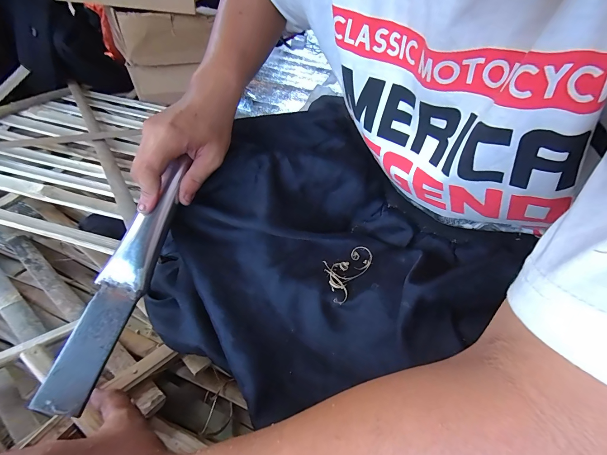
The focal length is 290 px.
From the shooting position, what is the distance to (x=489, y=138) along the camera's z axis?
0.594ft

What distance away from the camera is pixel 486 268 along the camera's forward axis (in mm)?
248

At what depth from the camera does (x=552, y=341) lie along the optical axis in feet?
0.336

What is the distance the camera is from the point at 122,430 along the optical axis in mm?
203

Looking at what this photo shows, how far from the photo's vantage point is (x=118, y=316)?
0.242 metres

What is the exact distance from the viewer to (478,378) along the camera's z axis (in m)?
0.115

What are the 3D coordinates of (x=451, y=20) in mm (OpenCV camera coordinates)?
(86, -120, 168)

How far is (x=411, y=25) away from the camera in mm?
205

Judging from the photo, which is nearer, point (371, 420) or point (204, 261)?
point (371, 420)

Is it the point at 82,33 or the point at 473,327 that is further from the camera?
the point at 82,33

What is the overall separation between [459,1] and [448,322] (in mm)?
220

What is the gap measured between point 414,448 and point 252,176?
0.268 m

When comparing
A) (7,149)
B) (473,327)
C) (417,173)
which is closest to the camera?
(473,327)

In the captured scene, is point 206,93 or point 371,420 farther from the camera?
point 206,93

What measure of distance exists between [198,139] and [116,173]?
29.3 cm

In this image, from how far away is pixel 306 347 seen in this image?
11.18 inches

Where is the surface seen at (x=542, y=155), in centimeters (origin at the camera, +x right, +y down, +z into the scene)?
(13.9, -4.2, 16.8)

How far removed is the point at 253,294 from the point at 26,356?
19.8 cm

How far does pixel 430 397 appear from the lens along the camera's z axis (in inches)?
4.72

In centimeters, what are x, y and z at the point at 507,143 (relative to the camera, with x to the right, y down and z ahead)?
(12.3, -5.1, 17.5)

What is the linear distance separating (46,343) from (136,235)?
13.3cm

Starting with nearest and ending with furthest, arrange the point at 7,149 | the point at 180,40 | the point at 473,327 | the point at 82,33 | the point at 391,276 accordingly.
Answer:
the point at 473,327
the point at 391,276
the point at 7,149
the point at 180,40
the point at 82,33

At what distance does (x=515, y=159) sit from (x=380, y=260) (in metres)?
0.158
